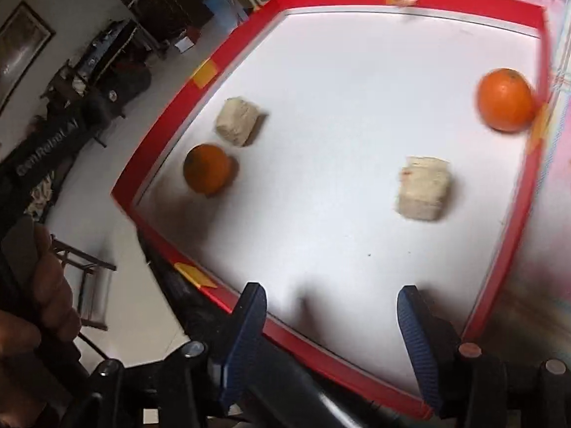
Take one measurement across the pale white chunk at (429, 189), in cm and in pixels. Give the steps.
Real size ≈ 2.0 cm
Edges: (400, 186), (447, 191)
Apparent size = sqrt((447 - 400)^2 + (191 - 186)^2) = 47 px
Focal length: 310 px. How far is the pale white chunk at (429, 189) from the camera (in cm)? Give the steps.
Depth = focal length * real size / apparent size = 310 * 2.0 / 47 = 13.2 cm
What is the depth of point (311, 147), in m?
0.18
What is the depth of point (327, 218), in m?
0.16
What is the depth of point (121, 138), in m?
2.27
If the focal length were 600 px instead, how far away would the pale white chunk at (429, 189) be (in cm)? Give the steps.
Depth = focal length * real size / apparent size = 600 * 2.0 / 47 = 25.5 cm
